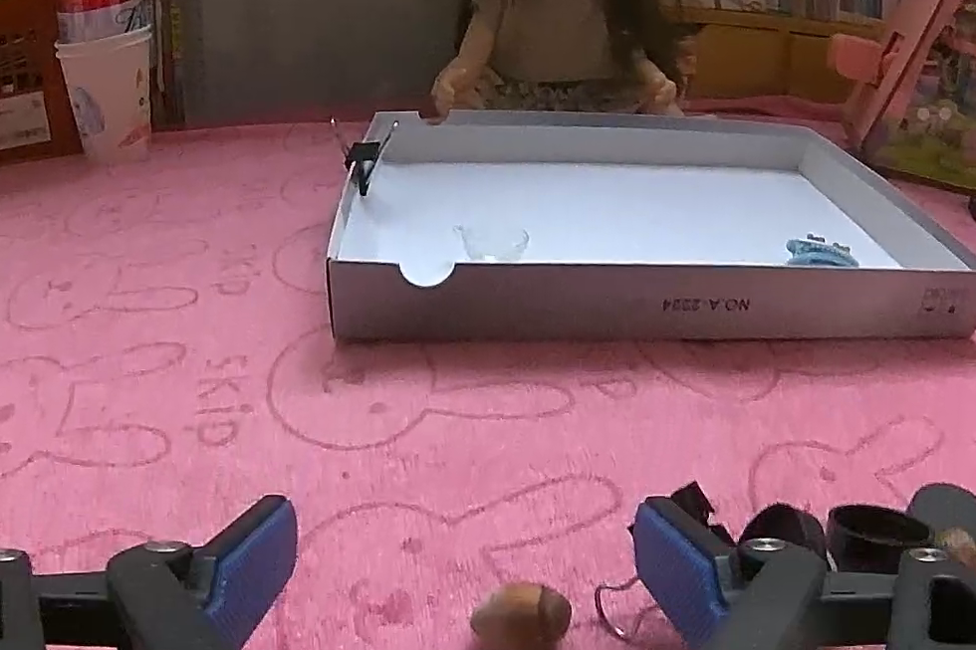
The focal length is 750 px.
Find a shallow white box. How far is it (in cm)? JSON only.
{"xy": [653, 305], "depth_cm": 28.5}
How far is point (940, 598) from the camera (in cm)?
8.2
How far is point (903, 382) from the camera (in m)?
0.272
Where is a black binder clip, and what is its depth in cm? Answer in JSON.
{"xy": [364, 160], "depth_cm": 38.4}
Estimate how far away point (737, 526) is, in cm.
21.0
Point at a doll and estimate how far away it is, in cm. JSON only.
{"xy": [565, 10], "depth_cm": 51.8}
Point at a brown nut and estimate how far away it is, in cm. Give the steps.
Pixel: (522, 620)
Edge pixels: (470, 621), (570, 621)
Size in the image = 570 - 470 = 100 px
True size ≈ 2.4 cm
Distance = focal length · true size / size in the image = 750 · 2.4 / 100 = 18.0 cm
